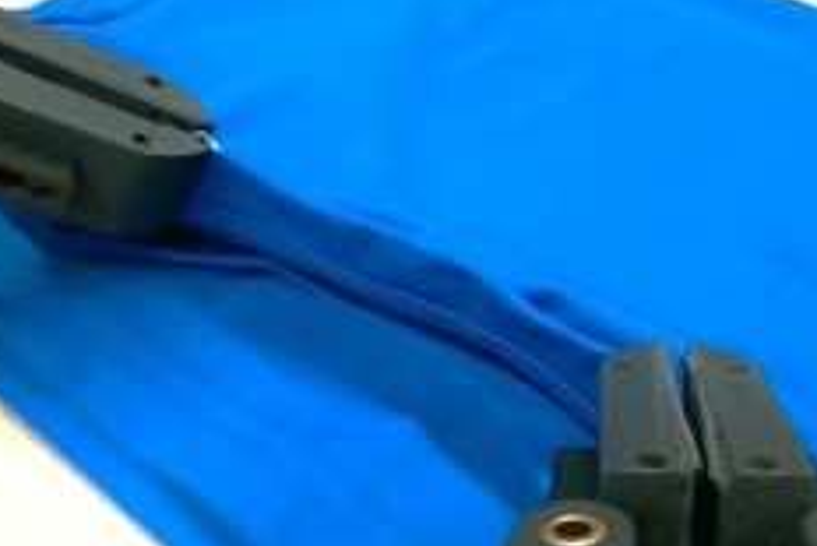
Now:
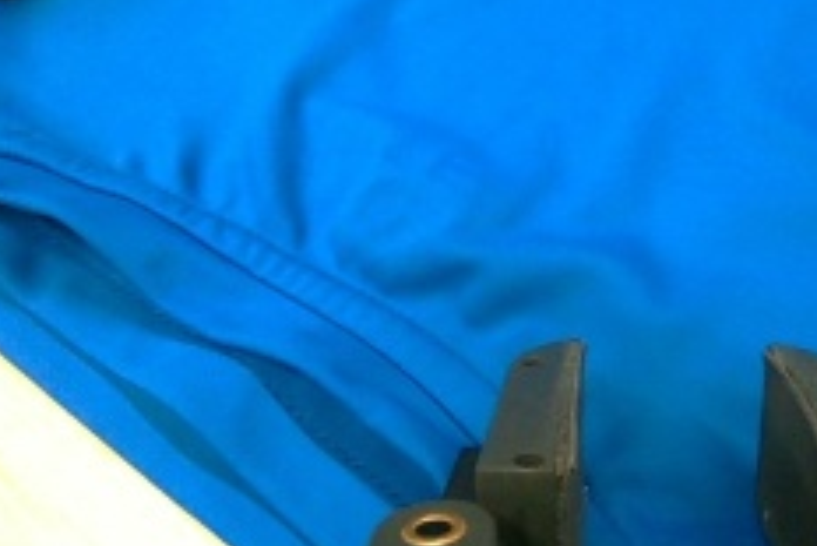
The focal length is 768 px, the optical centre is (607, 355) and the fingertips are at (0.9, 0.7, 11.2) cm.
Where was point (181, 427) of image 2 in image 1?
[217, 522]
